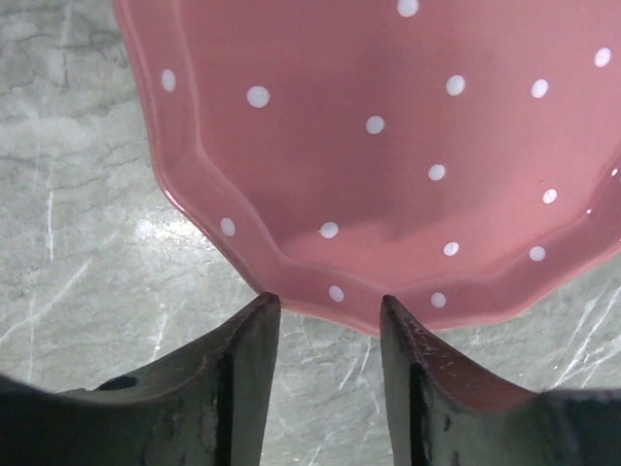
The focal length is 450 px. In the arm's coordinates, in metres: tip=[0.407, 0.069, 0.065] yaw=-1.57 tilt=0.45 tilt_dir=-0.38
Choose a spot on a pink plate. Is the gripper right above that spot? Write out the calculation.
Pink plate: pixel (425, 151)
Where the gripper would land: (321, 274)
Gap right in the image ≈ 0.038 m
Gap up in the image ≈ 0.044 m
Image right, in the arm's axes = (cos(yaw), sin(yaw)) = (cos(-1.57), sin(-1.57)) = (0.001, -1.000)
Image up, in the arm's axes = (-sin(yaw), cos(yaw)) = (1.000, 0.001)
Move = gap right · image right + gap up · image up = 0.038 · (0.001, -1.000) + 0.044 · (1.000, 0.001) = (0.044, -0.038) m
New position = tip + move = (0.407, 0.069) + (0.044, -0.038) = (0.451, 0.031) m
Length of the move = √(0.044² + (-0.038)²) = 0.058 m
Lined up (within 0.02 m)? 0.058 ≥ 0.02, so no
